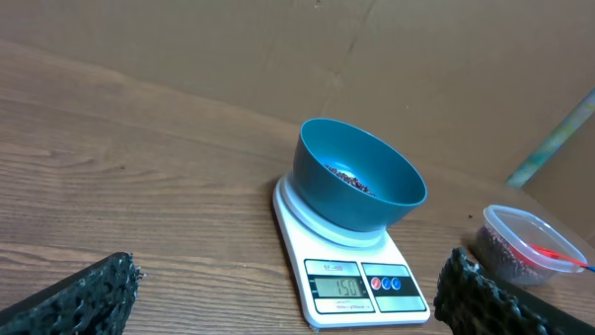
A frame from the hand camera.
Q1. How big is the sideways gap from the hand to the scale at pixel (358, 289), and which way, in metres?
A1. 0.066 metres to the right

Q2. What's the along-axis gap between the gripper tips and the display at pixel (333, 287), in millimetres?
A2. 152 millimetres

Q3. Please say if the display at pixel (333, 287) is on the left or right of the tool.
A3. Right

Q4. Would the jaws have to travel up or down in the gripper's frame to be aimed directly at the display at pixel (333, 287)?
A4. Down

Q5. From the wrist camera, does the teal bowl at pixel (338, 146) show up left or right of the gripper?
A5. Right

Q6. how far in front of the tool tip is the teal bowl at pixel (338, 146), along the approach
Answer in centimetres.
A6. 35.1 centimetres

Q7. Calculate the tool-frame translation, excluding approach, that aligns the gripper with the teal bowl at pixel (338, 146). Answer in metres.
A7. 0.065 metres to the right and 0.117 metres down

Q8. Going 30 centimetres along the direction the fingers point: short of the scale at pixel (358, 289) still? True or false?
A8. False

